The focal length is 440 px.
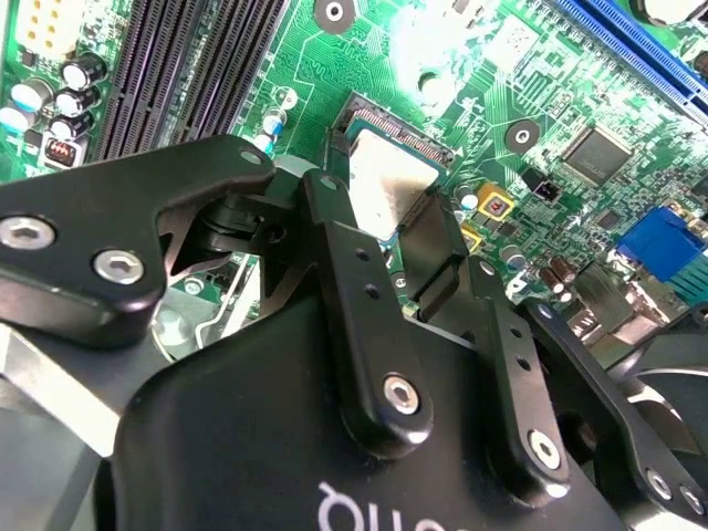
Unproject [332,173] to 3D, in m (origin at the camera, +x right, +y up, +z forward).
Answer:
(-0.006, 0.026, 0.128)

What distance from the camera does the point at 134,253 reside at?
6.9 centimetres

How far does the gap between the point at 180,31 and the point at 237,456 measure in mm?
119

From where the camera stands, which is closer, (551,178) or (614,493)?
(614,493)

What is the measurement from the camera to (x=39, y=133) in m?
0.144

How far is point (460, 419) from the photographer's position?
0.078 meters

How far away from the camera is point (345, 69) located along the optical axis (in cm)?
13.7

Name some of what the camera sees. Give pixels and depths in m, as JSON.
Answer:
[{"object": "motherboard", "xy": [498, 100], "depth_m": 0.144}]

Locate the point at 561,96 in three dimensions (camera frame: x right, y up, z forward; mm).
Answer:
(70, 56, 145)

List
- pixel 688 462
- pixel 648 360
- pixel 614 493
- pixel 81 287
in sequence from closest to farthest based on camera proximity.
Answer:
pixel 81 287, pixel 614 493, pixel 688 462, pixel 648 360

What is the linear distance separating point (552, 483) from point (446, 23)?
0.403 ft

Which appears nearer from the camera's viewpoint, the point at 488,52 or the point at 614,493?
the point at 614,493

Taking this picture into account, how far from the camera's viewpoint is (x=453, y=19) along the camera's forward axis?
0.129 m

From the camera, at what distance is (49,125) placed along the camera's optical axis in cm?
13.2

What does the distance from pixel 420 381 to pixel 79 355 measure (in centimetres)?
5.2

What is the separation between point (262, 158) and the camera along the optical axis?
112mm

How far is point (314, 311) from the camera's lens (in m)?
0.082

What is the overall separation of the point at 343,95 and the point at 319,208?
0.057 meters
